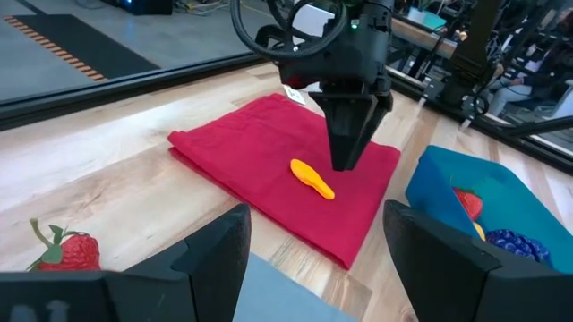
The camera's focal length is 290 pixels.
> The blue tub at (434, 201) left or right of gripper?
Right
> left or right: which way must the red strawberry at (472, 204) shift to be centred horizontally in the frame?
Left
